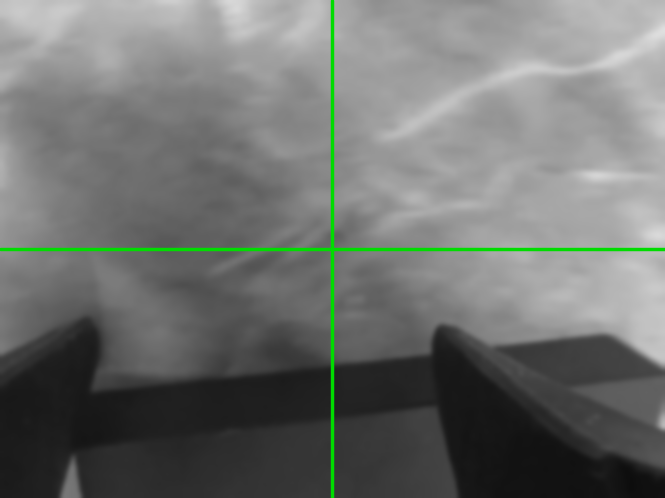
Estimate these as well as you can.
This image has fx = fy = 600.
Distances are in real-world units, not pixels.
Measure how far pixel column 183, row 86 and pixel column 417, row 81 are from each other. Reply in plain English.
A string stretched from pixel column 183, row 86 to pixel column 417, row 81 would measure 2.2 inches.
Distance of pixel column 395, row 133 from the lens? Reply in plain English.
Pixel column 395, row 133 lies at roughly 6.0 inches from the camera.
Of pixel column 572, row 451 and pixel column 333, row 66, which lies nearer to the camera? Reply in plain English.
In the depth comparison of pixel column 572, row 451 and pixel column 333, row 66, the closer one is pixel column 572, row 451.
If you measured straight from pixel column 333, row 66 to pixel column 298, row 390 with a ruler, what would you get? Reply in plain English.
Going straight from pixel column 333, row 66 to pixel column 298, row 390 covers 3.3 inches.
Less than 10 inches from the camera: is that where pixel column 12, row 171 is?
Yep
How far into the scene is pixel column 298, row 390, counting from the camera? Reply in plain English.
The z-distance from the camera to pixel column 298, row 390 is 6.2 inches.
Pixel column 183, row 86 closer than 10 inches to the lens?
Yep
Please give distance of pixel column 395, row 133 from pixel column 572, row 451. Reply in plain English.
The actual distance between pixel column 395, row 133 and pixel column 572, row 451 is close to 3.7 inches.
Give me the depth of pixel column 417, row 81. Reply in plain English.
The depth at pixel column 417, row 81 is 5.9 inches.
